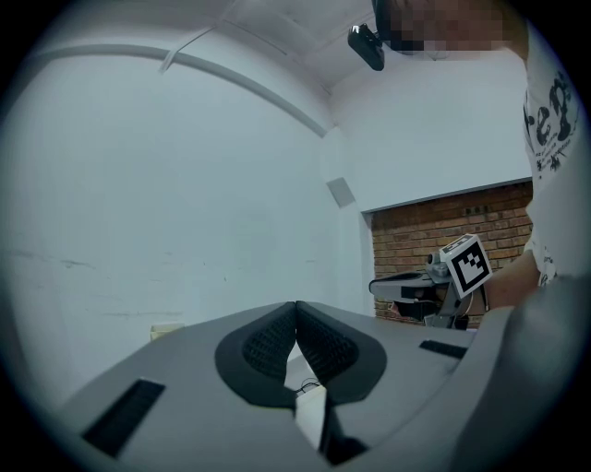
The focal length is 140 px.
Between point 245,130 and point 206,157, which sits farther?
point 245,130

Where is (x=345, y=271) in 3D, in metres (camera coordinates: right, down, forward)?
(0.402, 0.294, 1.073)

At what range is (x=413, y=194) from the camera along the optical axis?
0.811 metres

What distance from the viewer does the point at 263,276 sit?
2.088 ft

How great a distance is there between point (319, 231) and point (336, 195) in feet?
1.355

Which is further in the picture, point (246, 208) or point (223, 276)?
point (246, 208)

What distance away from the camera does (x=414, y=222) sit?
92.6cm

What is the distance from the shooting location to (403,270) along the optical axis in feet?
3.140

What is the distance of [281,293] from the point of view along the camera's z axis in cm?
68.4

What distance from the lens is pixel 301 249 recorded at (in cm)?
82.3

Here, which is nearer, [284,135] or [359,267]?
[284,135]

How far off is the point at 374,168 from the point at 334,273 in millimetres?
926

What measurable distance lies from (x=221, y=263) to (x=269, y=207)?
35.9cm

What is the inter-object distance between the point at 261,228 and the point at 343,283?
809 millimetres

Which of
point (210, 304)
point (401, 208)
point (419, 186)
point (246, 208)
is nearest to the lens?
point (210, 304)

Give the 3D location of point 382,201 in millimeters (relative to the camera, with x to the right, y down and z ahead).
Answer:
(672, -264, 966)

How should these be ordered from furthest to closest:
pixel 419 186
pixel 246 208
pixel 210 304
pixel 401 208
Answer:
pixel 401 208
pixel 419 186
pixel 246 208
pixel 210 304

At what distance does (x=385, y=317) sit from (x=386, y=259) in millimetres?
523

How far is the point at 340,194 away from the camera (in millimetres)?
1117

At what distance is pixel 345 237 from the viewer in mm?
1110

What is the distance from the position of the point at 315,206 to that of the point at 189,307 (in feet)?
2.979

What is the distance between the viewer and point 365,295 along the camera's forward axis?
1.001 meters

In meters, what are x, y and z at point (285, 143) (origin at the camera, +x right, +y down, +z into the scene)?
(-0.071, -0.637, 0.860)
